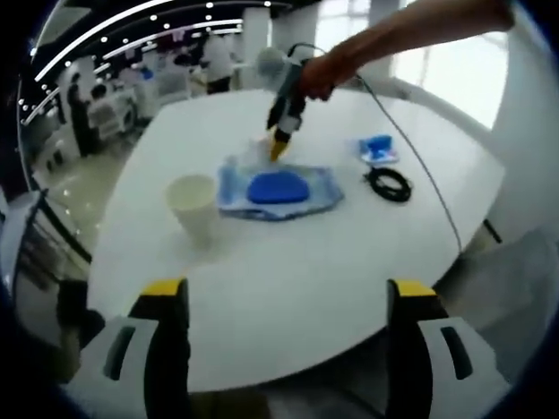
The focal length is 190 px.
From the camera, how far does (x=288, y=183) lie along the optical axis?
0.333m

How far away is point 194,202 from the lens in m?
0.234

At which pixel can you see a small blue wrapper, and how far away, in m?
[377, 149], 0.442 m

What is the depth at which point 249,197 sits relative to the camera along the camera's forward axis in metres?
0.307

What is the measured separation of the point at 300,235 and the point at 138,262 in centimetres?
25.6

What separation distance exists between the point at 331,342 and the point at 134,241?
1.067 ft

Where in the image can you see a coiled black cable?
[388,183]

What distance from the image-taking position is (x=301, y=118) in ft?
1.007

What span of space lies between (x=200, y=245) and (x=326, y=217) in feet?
0.653

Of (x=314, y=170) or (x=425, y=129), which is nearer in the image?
(x=314, y=170)

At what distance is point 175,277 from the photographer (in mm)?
218

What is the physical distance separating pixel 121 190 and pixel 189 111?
0.512 metres

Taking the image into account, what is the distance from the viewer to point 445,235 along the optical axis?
26.8 centimetres

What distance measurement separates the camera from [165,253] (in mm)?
241

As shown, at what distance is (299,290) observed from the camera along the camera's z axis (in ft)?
0.714

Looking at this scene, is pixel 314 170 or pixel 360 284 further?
pixel 314 170

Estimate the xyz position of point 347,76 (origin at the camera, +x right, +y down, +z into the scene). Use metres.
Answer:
(0.112, -0.223, 0.248)

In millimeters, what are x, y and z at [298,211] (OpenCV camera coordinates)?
(30, 3, 298)

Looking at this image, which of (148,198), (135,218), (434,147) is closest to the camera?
(135,218)
